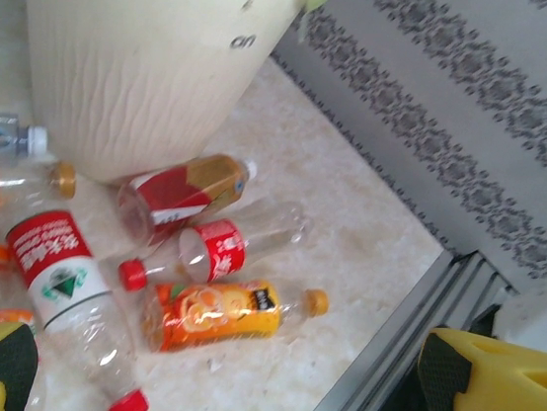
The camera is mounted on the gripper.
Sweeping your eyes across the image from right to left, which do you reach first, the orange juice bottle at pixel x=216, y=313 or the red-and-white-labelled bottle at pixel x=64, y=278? The orange juice bottle.
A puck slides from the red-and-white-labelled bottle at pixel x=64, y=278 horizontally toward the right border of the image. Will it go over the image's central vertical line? Yes.
